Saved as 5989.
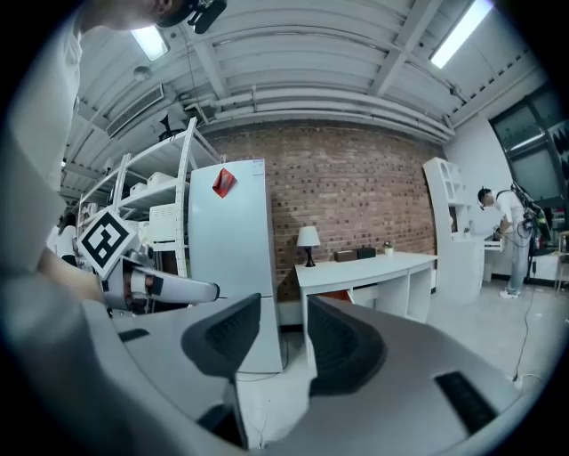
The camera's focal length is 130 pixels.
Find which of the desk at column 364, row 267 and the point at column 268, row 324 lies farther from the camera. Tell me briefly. Looks like the desk at column 364, row 267.
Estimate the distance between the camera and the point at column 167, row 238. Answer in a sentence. That's 737 millimeters.
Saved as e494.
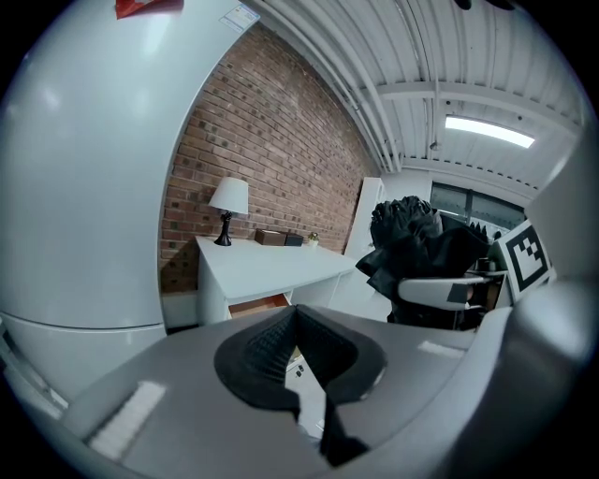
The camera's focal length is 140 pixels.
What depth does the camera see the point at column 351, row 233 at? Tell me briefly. 2201 millimeters from the camera.
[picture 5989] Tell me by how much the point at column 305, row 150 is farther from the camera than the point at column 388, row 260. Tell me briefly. 397 millimeters, approximately.
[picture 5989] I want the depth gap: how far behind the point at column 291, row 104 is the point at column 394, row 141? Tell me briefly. 236 millimeters, approximately.
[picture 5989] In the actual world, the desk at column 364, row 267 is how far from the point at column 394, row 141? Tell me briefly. Straight line: 1972 millimeters.
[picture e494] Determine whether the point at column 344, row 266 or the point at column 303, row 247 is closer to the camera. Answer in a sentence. It's the point at column 344, row 266.
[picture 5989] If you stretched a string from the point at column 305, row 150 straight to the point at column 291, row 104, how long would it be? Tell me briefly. approx 586 millimeters
